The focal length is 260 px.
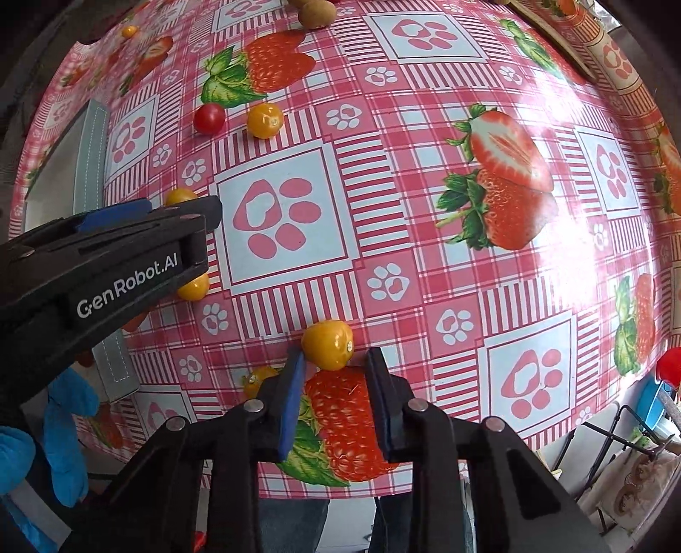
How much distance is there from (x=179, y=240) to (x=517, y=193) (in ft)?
0.521

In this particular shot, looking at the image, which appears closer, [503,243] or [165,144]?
[503,243]

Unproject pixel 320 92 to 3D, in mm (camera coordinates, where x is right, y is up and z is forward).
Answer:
(-8, 118, 124)

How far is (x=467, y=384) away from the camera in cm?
12.2

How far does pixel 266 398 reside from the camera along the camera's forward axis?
86 mm

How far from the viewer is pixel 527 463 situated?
0.045 metres

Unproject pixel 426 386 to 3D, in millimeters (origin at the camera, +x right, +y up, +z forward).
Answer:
(48, -51, 125)

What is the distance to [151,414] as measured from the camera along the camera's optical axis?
15.5 cm

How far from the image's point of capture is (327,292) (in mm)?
130

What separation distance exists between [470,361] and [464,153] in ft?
0.368

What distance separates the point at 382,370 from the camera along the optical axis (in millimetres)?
101

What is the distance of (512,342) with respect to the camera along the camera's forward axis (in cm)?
11.7

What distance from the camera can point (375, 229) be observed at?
12.5cm

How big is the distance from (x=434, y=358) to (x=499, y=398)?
0.051 m

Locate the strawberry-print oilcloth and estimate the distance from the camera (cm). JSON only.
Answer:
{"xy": [425, 297], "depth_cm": 12.3}

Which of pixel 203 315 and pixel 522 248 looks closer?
pixel 522 248

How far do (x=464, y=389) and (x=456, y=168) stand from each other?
119 millimetres

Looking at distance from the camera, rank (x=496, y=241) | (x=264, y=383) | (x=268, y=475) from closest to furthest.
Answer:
(x=264, y=383), (x=496, y=241), (x=268, y=475)
